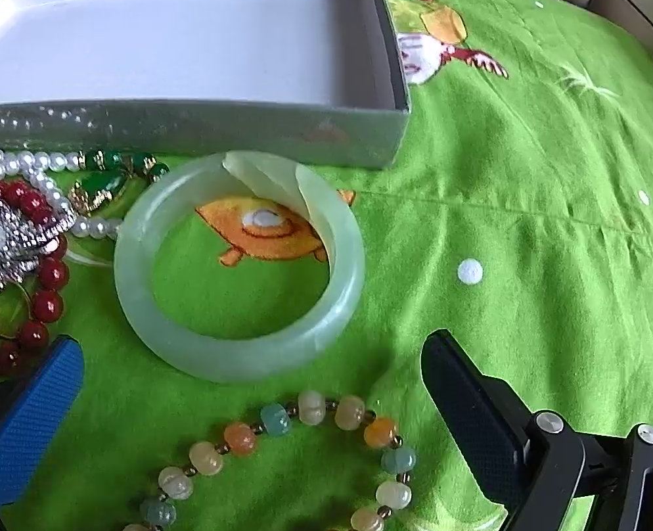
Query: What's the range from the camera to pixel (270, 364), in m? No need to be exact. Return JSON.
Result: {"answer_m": 0.11}
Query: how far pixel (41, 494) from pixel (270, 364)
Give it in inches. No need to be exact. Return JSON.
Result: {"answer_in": 3}
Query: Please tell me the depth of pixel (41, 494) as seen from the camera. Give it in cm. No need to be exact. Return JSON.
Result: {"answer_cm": 9}
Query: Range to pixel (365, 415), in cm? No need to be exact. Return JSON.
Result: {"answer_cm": 11}
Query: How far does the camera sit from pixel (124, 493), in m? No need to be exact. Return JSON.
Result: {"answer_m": 0.09}
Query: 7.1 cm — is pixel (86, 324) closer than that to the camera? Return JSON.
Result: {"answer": false}
